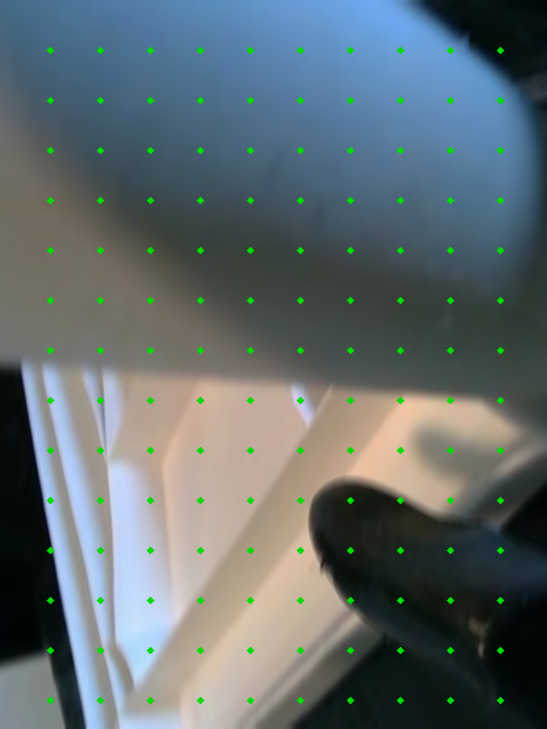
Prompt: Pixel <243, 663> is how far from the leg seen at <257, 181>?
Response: 21.9 cm.

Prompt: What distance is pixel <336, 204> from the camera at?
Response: 4.8 cm.

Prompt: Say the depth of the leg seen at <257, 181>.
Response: 4.4 cm.

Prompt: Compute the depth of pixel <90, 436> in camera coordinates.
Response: 35.4 cm.

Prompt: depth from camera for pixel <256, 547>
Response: 18.7 cm.

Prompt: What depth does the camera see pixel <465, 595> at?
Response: 6.1 cm.

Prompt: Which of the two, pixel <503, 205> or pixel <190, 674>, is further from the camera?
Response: Pixel <190, 674>.

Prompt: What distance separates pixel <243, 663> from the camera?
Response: 21.2 cm.

